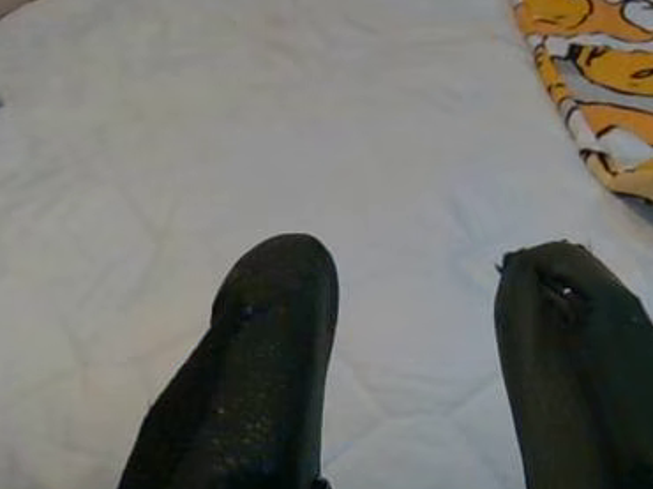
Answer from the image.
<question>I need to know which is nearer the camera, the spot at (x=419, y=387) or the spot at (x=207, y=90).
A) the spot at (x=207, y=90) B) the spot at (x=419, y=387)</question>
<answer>B</answer>
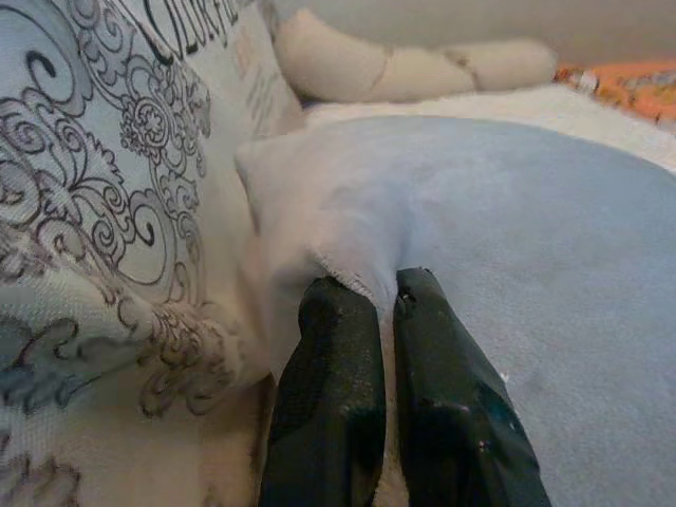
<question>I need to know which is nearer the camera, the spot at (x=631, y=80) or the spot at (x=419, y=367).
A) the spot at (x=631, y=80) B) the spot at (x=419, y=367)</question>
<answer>B</answer>
